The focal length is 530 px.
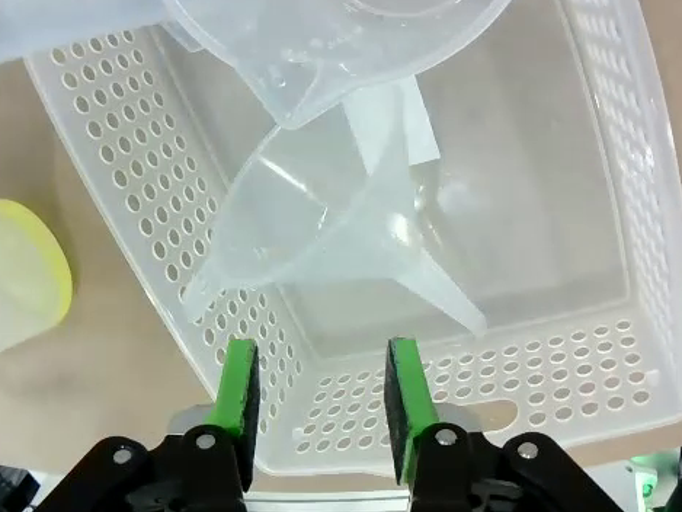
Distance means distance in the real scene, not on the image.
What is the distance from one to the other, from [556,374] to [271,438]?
0.149 meters

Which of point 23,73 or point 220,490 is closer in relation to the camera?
point 220,490

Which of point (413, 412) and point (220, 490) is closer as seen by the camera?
point (220, 490)

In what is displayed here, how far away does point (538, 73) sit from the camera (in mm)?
207

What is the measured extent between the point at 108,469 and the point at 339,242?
0.190 meters

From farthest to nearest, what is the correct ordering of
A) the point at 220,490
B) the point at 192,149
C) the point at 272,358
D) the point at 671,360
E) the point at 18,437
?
the point at 18,437 > the point at 272,358 > the point at 192,149 > the point at 671,360 > the point at 220,490

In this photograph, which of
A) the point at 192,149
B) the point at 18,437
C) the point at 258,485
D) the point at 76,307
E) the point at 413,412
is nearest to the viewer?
the point at 413,412

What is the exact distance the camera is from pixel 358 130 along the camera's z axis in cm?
23.9

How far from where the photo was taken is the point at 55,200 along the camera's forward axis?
1.015 feet

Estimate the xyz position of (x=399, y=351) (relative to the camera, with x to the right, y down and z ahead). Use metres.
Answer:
(0.016, 0.026, 0.141)

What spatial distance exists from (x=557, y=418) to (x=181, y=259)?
18.5 cm

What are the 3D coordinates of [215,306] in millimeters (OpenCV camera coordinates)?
(-60, 25, 249)

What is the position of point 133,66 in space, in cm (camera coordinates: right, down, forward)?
(-9.9, -9.0, 22.5)

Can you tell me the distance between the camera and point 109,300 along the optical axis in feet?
1.115

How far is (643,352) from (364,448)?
0.142m

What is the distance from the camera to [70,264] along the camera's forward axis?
1.095 feet

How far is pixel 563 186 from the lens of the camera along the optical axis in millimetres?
229

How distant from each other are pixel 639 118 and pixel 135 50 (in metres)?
0.221

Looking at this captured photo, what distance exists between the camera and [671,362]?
0.633ft

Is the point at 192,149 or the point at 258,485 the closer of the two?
the point at 192,149

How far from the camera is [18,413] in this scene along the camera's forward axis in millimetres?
474

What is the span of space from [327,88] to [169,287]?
134 mm

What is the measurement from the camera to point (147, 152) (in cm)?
22.6
